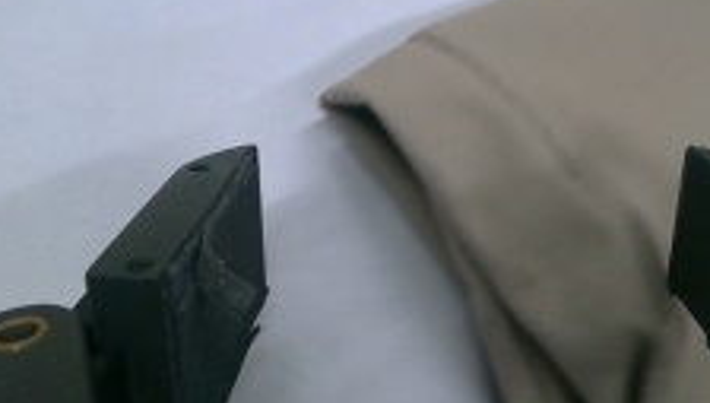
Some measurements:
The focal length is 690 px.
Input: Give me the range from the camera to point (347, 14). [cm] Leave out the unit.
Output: 12.7
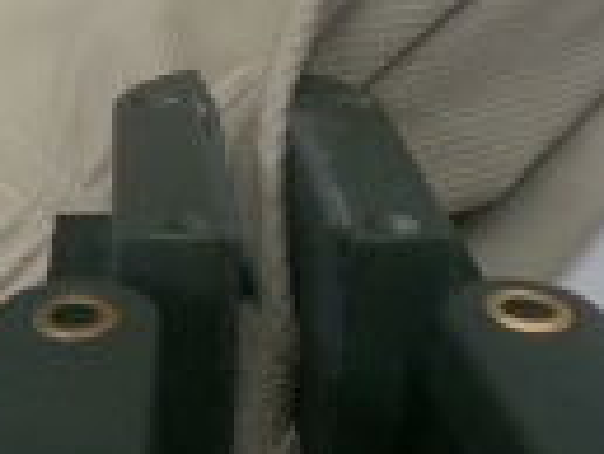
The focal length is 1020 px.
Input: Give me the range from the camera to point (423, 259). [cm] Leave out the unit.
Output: 8.0
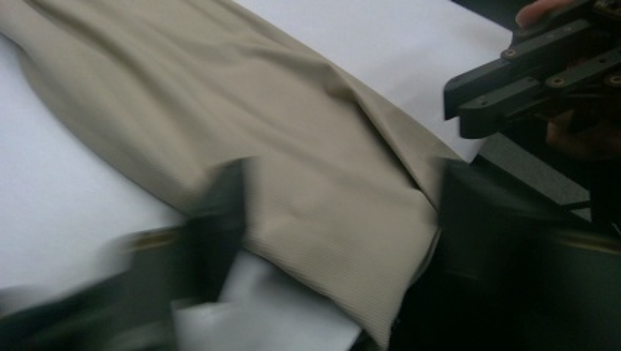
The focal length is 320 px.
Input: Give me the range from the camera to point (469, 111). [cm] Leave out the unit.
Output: 16.4
